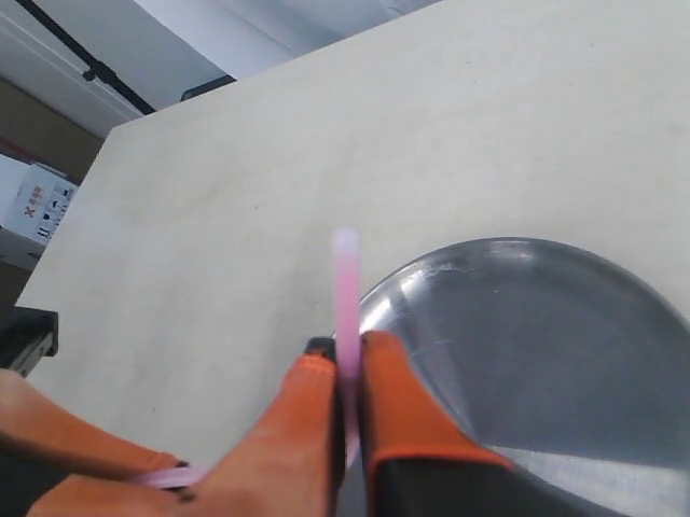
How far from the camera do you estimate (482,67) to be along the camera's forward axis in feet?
1.630

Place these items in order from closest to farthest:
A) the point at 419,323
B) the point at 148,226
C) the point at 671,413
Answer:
the point at 671,413 → the point at 419,323 → the point at 148,226

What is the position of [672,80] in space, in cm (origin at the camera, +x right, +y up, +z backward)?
(23.1, 10.9, -37.6)

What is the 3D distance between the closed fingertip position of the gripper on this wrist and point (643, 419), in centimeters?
23.4

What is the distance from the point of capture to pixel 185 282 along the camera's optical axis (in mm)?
613

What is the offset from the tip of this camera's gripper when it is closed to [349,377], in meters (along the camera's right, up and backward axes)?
(0.000, 0.007, 0.021)

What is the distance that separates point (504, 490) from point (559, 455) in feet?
0.888

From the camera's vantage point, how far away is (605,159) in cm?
37.6

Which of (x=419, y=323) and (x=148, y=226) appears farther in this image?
(x=148, y=226)

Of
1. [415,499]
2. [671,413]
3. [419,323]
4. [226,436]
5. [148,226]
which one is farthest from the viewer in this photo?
[148,226]

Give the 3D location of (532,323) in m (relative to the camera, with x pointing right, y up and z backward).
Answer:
(0.122, -0.057, -0.343)

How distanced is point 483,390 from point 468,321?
1.92 inches

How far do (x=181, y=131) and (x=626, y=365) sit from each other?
2.319 feet

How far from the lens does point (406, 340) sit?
39.1 centimetres

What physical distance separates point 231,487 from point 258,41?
82.1cm

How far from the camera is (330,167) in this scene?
0.558 m

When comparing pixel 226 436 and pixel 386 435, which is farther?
pixel 226 436

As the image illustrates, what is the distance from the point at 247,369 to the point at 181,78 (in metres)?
1.026

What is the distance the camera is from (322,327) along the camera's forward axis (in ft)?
1.489

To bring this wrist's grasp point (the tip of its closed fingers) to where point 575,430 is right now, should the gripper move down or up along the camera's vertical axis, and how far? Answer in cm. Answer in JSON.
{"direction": "down", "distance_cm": 7.5}

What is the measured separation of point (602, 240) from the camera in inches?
13.70

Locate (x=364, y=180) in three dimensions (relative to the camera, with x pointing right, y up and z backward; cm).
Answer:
(2.2, 5.4, -51.6)

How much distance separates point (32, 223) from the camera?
4.674 ft

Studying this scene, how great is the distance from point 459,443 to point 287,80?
68.0 cm

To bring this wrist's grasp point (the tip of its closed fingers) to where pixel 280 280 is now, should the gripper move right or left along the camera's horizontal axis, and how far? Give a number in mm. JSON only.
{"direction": "left", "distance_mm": 62}

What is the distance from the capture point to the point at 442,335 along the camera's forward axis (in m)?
0.377

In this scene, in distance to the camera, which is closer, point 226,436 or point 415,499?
point 415,499
